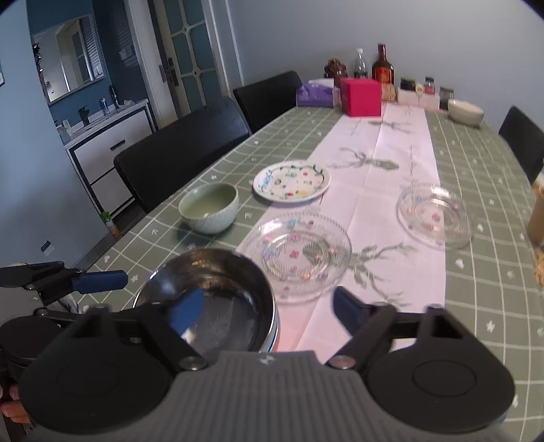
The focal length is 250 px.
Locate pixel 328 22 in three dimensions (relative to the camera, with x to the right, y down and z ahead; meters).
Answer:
(0.271, -0.925, 0.836)

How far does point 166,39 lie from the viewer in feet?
4.77

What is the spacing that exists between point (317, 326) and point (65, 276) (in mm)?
254

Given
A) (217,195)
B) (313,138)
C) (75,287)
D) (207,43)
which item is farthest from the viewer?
(207,43)

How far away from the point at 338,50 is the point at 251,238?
103.4 centimetres

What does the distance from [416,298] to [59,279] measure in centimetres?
36.6

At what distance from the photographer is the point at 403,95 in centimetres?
83.1

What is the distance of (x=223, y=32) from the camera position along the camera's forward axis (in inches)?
42.80

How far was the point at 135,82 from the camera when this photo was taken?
1623mm

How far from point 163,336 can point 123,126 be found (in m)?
2.01

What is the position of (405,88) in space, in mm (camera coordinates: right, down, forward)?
(568, -581, 821)

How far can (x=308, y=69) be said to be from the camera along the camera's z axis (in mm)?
1051

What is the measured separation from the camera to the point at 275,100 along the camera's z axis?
868 mm

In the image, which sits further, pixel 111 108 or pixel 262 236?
pixel 111 108

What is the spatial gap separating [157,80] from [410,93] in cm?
177.2

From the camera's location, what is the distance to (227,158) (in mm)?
616

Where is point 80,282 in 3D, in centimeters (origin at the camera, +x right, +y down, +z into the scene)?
(-15.6, 4.5, 16.7)

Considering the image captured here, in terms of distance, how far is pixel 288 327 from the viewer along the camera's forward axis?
0.27 meters

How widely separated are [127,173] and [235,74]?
3.668ft

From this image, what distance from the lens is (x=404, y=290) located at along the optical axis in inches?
10.84

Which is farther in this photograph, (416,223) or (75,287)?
(416,223)

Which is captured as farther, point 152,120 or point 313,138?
point 152,120

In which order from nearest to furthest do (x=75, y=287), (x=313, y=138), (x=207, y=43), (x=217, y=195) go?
(x=75, y=287) < (x=217, y=195) < (x=313, y=138) < (x=207, y=43)
